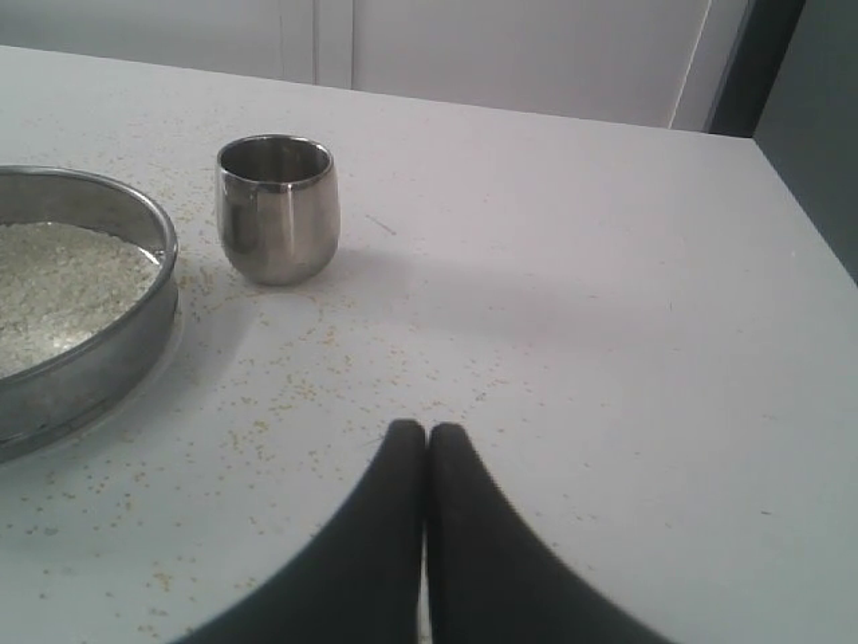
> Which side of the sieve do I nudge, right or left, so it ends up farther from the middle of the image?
right
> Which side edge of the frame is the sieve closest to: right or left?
left
